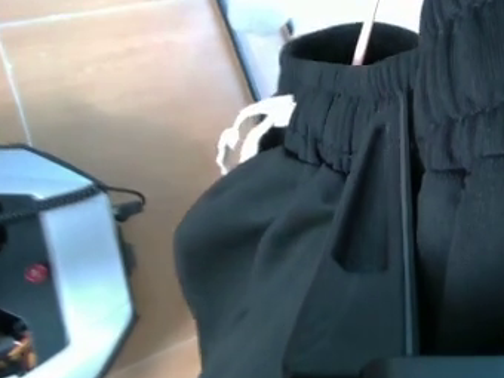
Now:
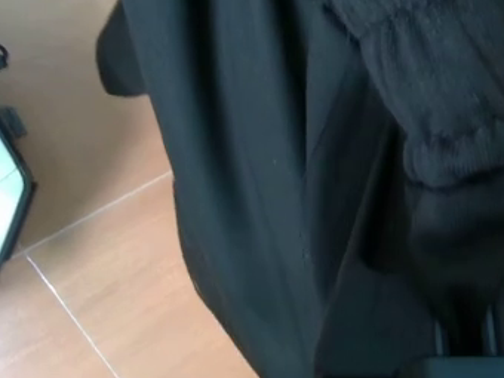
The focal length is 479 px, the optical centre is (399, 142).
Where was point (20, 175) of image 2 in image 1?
[128, 308]
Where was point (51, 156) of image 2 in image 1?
[147, 290]
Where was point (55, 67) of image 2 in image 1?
[170, 212]
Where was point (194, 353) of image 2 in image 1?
out of view
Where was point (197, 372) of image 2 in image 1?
out of view
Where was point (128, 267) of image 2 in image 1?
out of view
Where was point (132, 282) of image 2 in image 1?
out of view
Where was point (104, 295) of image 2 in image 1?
out of view
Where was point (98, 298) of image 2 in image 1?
out of view
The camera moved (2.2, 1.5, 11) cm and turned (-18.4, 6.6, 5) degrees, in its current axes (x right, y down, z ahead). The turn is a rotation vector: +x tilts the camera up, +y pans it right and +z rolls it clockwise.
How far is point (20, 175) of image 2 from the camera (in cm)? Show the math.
Match in image 1: (128, 308)
Lens distortion: too large to triangulate
Depth by eye ≈ 69.9 cm
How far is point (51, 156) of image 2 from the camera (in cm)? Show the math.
Match in image 1: (147, 290)
Lens distortion: too large to triangulate
Depth by eye ≈ 92.0 cm
